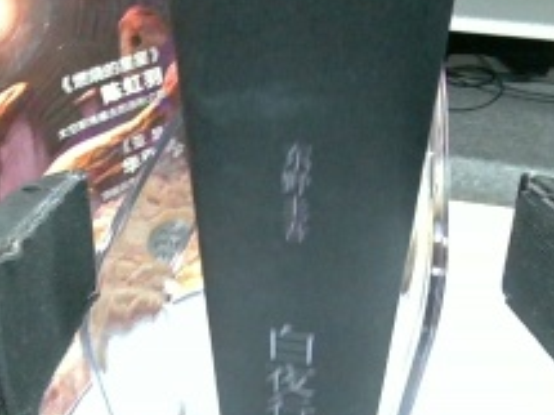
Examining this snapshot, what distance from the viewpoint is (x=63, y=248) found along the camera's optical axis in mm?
88

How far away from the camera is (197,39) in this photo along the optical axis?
7.5 cm

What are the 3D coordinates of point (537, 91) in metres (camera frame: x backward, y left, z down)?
(-1.918, -0.879, -0.394)

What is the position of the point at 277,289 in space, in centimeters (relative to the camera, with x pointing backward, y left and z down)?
(-9.9, 0.0, 1.4)

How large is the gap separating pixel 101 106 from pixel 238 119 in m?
0.14

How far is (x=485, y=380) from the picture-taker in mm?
258

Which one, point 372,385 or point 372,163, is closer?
point 372,163

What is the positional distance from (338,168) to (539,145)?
1.77 metres

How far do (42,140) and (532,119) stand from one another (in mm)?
1835

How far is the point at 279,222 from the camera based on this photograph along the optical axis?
90 millimetres

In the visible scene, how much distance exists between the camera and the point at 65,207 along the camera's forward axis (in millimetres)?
88

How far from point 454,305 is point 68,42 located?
0.721 ft

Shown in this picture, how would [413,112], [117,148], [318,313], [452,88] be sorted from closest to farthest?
[413,112] < [318,313] < [117,148] < [452,88]

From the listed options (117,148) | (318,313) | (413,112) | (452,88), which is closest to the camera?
(413,112)

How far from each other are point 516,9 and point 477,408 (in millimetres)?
1628

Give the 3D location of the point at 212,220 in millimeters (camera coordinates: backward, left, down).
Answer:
(-92, 11, 2)

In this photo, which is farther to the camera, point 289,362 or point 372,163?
point 289,362

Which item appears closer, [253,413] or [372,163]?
[372,163]

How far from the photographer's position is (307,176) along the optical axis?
0.279 feet

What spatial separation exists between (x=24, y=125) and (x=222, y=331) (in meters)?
0.12

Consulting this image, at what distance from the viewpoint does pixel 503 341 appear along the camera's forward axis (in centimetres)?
27.4

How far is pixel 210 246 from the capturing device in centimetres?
9.6

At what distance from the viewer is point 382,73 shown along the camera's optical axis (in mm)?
75
